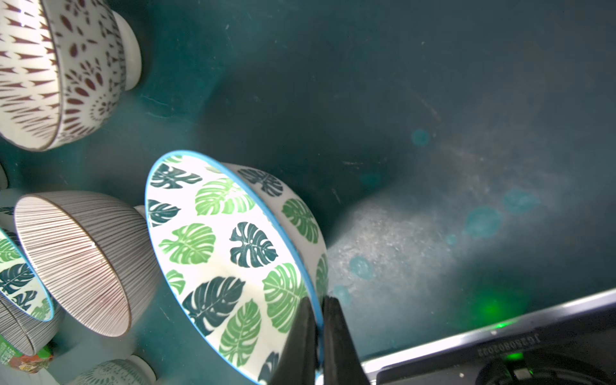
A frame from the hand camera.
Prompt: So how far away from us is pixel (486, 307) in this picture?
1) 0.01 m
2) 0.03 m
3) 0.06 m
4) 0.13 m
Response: 4) 0.13 m

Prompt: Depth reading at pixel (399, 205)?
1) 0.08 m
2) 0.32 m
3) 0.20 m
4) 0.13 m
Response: 4) 0.13 m

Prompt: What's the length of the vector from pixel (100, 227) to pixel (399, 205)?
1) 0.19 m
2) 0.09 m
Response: 1) 0.19 m

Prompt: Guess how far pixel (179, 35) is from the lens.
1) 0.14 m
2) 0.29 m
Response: 1) 0.14 m

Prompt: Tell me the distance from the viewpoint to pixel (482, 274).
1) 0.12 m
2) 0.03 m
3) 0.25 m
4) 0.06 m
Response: 1) 0.12 m

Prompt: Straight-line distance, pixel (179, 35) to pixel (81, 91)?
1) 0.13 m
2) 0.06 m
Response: 2) 0.06 m

